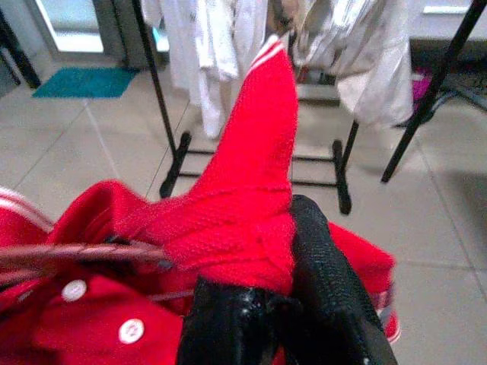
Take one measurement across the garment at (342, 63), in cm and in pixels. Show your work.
Physical size: about 27.0 cm
Edge pixels: (296, 63), (409, 63)
Size in the image = 409 - 296 = 113 px
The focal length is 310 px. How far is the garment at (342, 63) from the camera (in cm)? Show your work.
Depth = focal length * physical size / size in the image = 310 * 27.0 / 113 = 74.1 cm
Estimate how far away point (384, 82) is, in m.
0.751
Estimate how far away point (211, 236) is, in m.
0.057
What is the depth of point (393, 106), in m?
0.782
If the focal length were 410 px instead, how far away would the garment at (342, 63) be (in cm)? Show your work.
Depth = focal length * physical size / size in the image = 410 * 27.0 / 113 = 98.0 cm
